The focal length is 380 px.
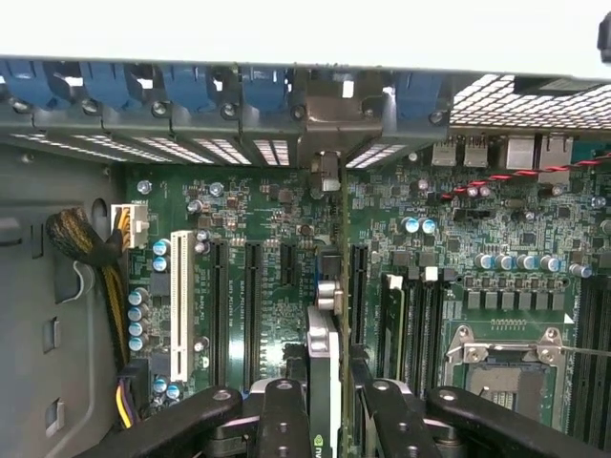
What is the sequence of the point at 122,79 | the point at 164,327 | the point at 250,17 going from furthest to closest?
the point at 164,327
the point at 122,79
the point at 250,17

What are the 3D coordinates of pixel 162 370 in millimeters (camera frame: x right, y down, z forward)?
(-84, 81, 221)

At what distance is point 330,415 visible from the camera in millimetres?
129

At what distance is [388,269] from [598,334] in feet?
0.454

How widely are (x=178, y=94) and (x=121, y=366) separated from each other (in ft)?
0.605

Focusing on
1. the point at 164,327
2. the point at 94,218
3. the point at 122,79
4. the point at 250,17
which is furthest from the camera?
the point at 164,327

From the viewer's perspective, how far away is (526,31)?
0.070 m

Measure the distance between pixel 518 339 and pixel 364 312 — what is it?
0.324 ft

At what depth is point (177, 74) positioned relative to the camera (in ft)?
0.309

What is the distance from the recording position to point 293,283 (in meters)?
0.217

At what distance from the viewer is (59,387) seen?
0.171 metres

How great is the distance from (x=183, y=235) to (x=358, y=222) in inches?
3.93

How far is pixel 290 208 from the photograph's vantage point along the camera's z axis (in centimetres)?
22.1

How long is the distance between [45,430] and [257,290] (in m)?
0.116

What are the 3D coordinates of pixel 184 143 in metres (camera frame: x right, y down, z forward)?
(-0.043, -0.033, 0.135)

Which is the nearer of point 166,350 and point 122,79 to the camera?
point 122,79

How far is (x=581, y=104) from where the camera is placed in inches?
5.64

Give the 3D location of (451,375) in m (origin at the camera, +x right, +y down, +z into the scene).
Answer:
(0.090, 0.087, 0.230)

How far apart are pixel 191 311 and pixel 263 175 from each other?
0.295 feet

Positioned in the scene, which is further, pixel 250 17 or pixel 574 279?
pixel 574 279

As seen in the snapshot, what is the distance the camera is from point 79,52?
0.224 ft

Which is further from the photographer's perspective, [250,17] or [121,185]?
[121,185]

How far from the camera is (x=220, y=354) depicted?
0.222 m
